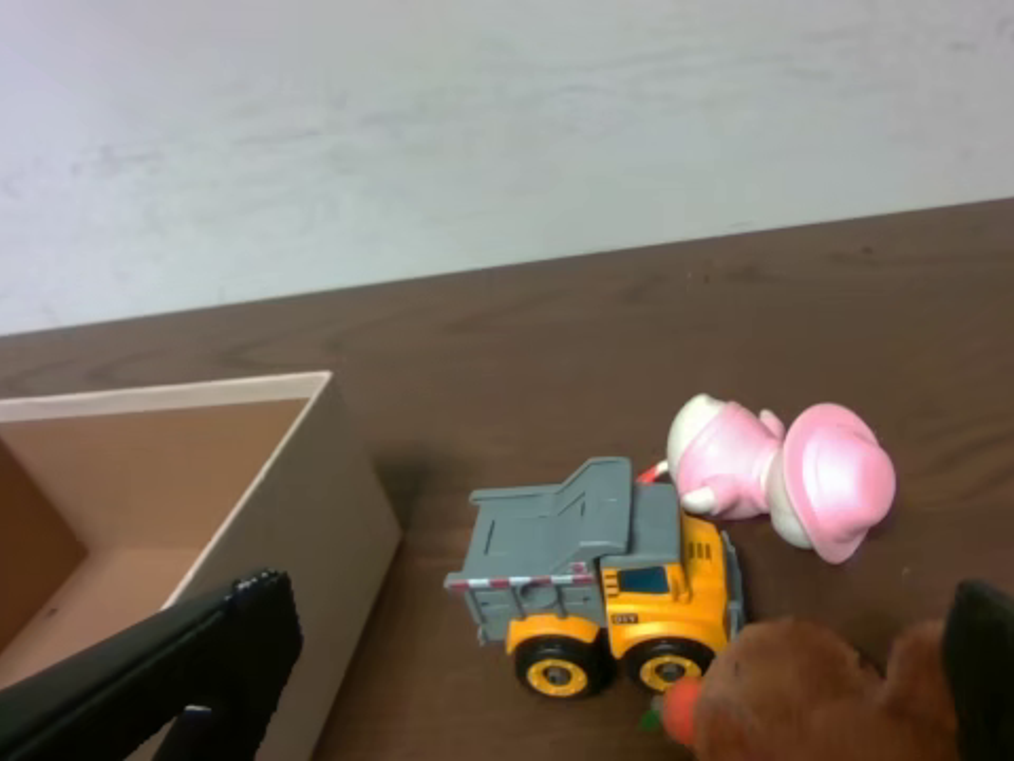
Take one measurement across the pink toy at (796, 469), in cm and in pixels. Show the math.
True size ≈ 10.2 cm
Edge pixels: (671, 424), (890, 504)
Size in the image = √((890 − 671)² + (504 − 424)²) = 233 px
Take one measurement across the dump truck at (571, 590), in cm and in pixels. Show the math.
True size ≈ 10.0 cm
Edge pixels: (471, 618), (731, 546)
Size in the image = √((731 − 471)² + (618 − 546)²) = 270 px
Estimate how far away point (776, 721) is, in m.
0.18
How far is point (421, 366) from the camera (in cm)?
49.1
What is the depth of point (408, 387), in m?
0.47
